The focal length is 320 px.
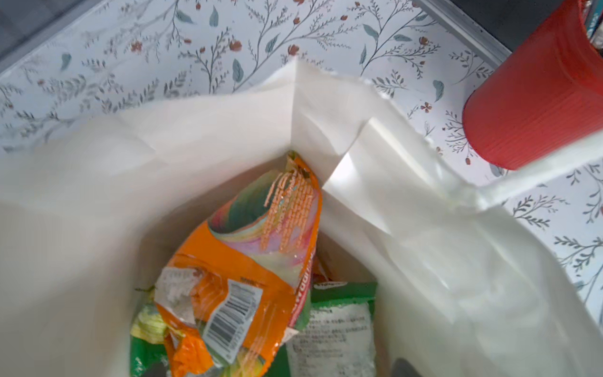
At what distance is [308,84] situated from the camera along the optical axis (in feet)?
0.356

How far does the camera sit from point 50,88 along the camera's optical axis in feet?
1.240

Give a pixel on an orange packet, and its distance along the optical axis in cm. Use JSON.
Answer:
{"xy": [245, 267], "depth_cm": 15.1}

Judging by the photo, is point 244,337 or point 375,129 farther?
point 244,337

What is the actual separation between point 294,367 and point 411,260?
0.116m

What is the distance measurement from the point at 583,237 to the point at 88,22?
636 millimetres

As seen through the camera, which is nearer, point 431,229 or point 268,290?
point 431,229

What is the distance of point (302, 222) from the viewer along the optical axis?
157mm

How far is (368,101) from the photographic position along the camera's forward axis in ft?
0.336

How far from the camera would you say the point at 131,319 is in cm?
19.4

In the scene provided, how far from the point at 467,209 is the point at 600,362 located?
4.8 cm

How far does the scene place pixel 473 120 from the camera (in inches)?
14.86

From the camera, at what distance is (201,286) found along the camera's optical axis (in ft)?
0.512

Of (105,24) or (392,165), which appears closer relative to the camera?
(392,165)

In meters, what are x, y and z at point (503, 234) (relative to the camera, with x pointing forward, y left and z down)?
(0.097, -0.058, 0.012)

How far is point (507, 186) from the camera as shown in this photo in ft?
0.278

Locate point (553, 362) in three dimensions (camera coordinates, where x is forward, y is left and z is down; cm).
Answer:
(9.8, -7.3, 4.8)
